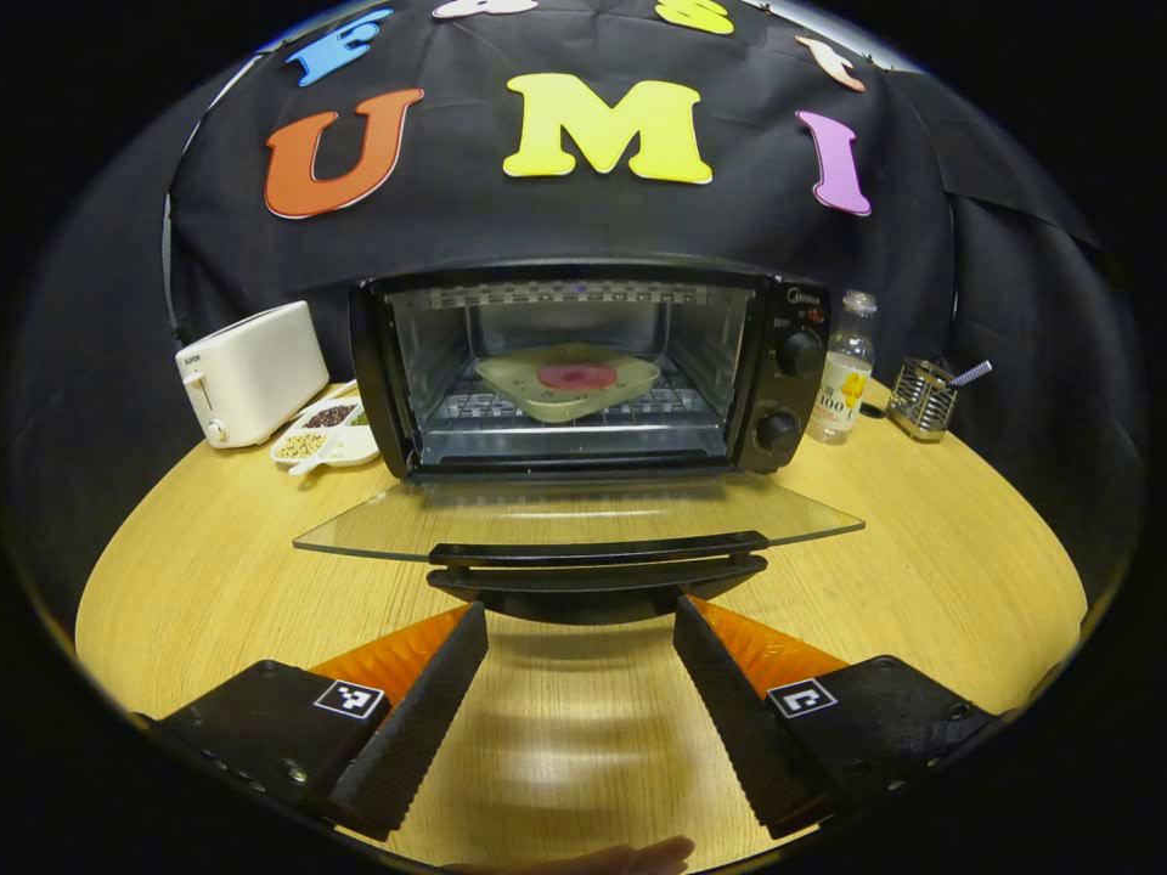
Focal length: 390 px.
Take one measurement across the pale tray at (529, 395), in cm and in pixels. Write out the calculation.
Real size ≈ 14.1 cm
Edges: (499, 391), (659, 371)
Apparent size = √((659 - 499)² + (391 - 371)²) = 161 px
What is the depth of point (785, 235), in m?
0.50
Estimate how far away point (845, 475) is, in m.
0.30
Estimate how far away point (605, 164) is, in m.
0.43
